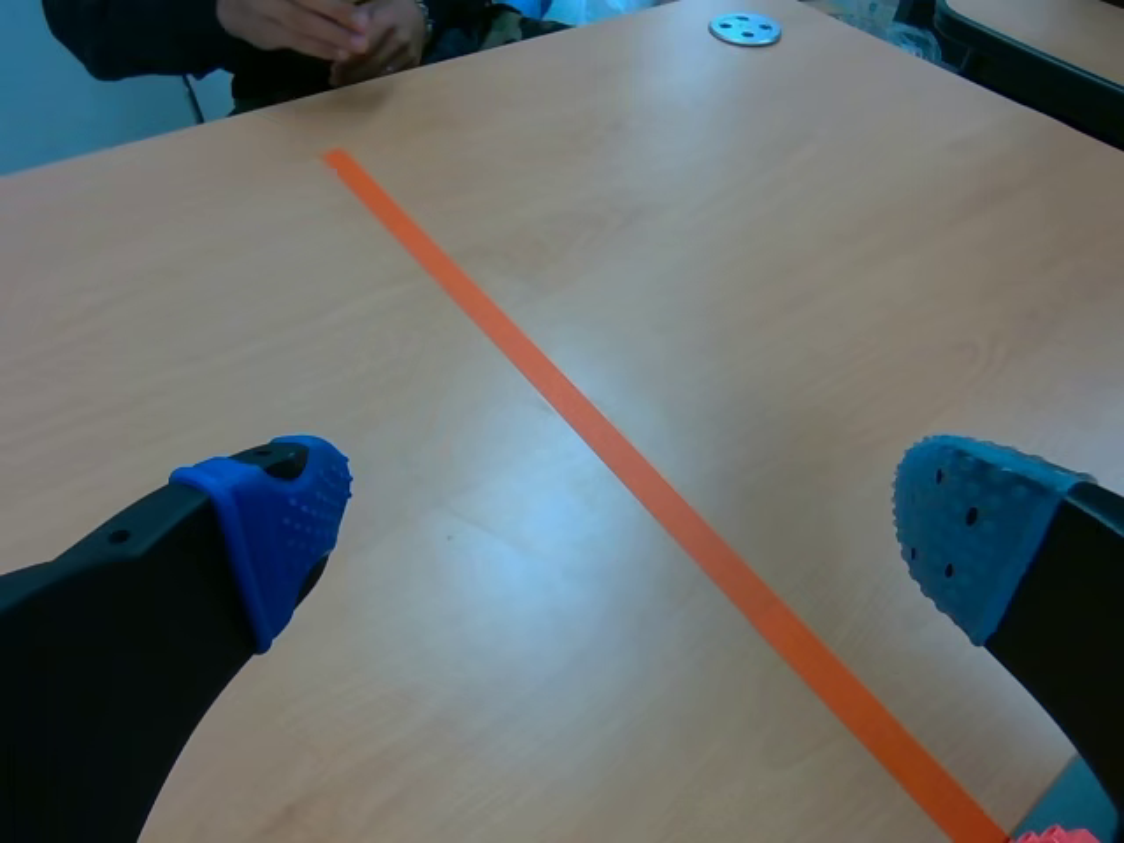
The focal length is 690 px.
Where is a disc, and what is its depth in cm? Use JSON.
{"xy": [745, 28], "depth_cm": 68.7}
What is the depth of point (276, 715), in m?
0.285
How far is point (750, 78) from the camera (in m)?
0.620
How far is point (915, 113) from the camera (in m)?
0.599
